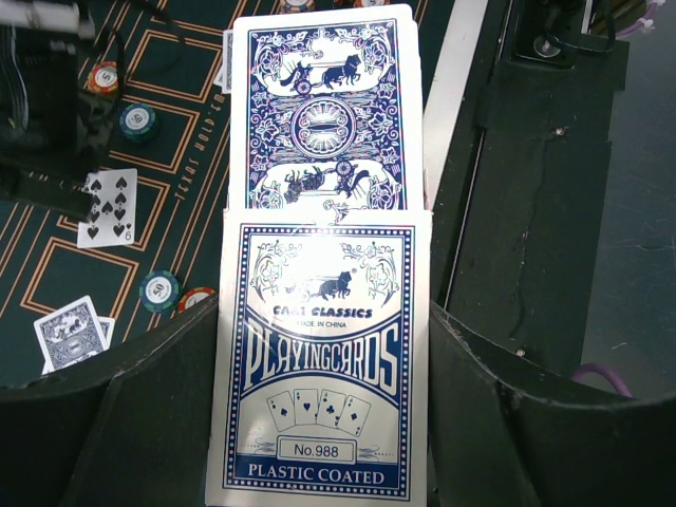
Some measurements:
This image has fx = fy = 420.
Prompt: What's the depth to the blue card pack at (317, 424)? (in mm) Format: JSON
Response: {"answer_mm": 120}

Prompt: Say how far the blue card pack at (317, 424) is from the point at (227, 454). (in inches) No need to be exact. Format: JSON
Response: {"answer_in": 1}

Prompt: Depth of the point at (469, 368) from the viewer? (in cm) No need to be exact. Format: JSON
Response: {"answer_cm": 9}

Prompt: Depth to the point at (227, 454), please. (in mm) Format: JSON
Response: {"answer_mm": 121}

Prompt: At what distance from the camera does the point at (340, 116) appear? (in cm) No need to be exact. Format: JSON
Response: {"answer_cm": 14}

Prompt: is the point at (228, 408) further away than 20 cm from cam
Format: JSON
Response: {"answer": false}

